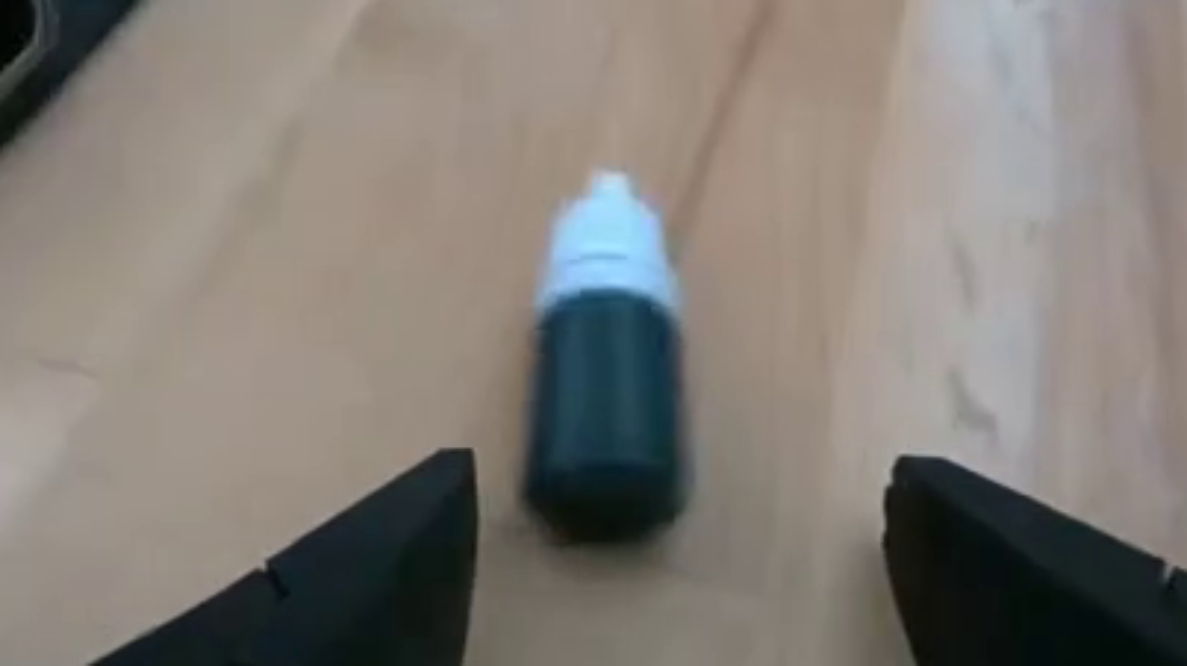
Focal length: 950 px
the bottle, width 17mm
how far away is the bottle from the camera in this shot 100mm
